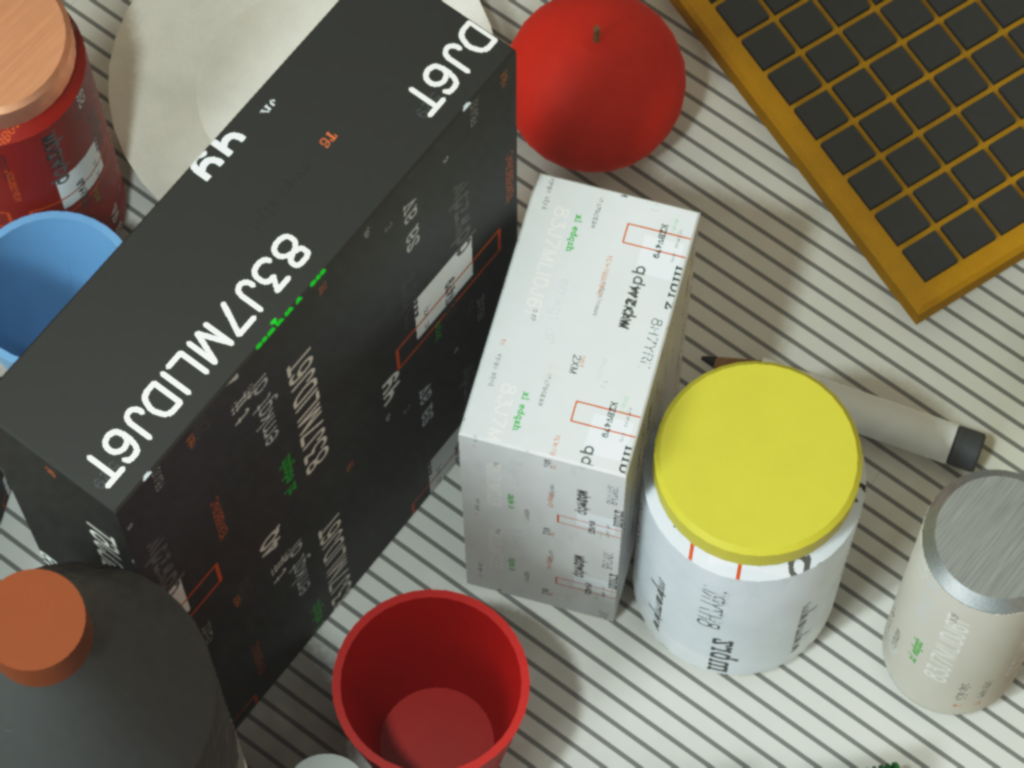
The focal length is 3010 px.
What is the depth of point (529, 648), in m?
1.166
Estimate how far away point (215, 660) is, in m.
1.072
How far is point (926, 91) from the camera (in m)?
1.238
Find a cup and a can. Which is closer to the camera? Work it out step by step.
Cup: at (431, 683), depth ≈ 115.2 cm
Can: at (962, 598), depth ≈ 103.6 cm
Compare the depths: 103.6 < 115.2
Closer to the camera: can
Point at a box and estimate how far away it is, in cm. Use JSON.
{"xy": [574, 393], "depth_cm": 103.2}
